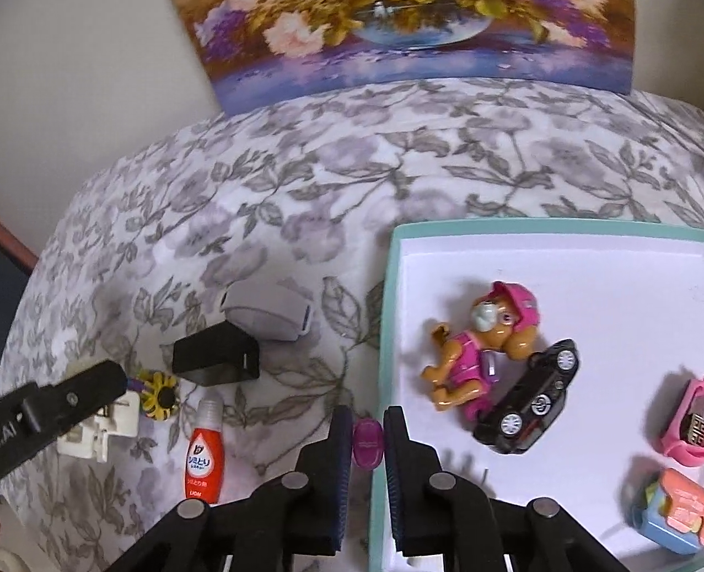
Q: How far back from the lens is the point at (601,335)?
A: roughly 6.7 inches
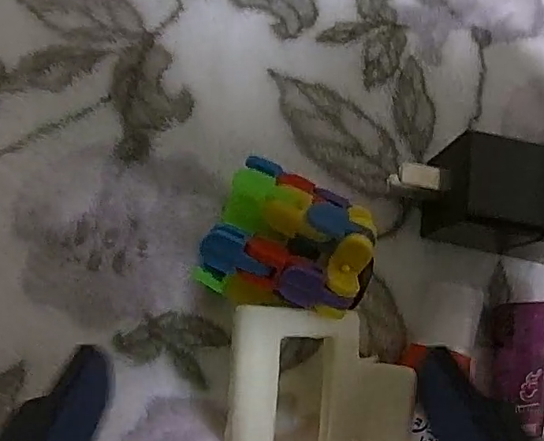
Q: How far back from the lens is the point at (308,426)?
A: roughly 5.2 inches
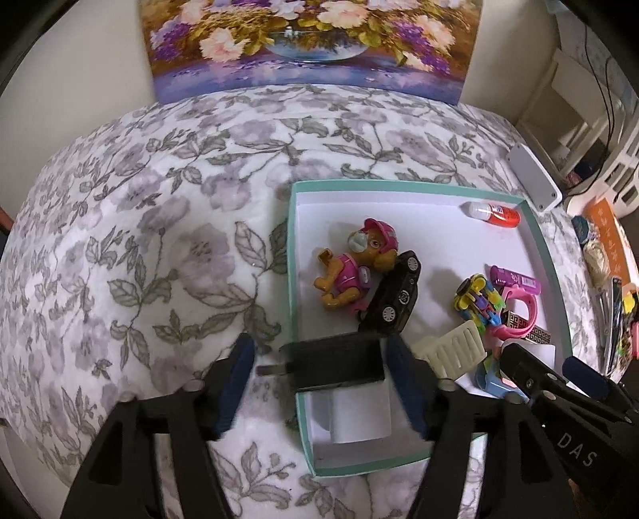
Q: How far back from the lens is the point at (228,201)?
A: roughly 9.1 inches
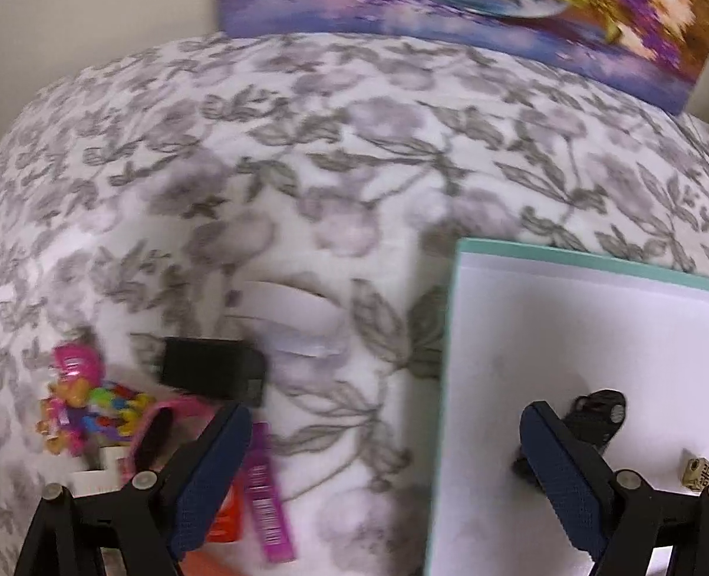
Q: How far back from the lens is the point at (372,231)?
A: roughly 9.2 inches
